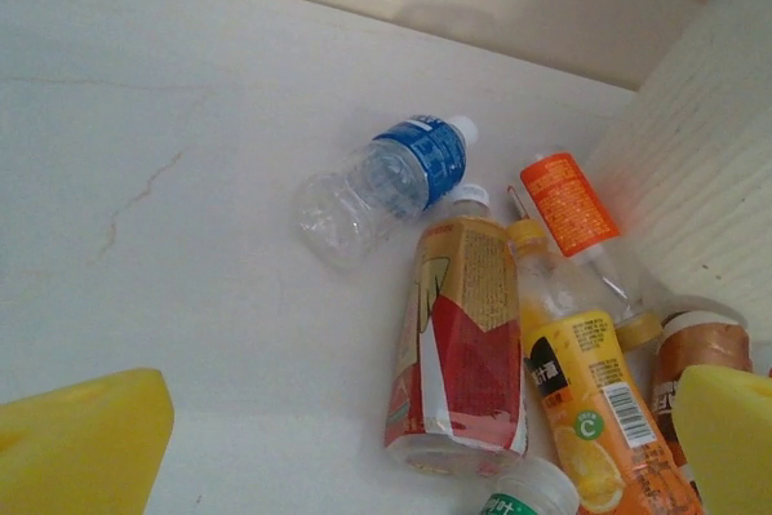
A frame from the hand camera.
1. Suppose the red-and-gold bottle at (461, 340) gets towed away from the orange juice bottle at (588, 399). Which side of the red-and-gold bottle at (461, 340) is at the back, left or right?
Right.
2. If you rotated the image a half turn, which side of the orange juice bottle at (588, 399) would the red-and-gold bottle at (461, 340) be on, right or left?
Right.
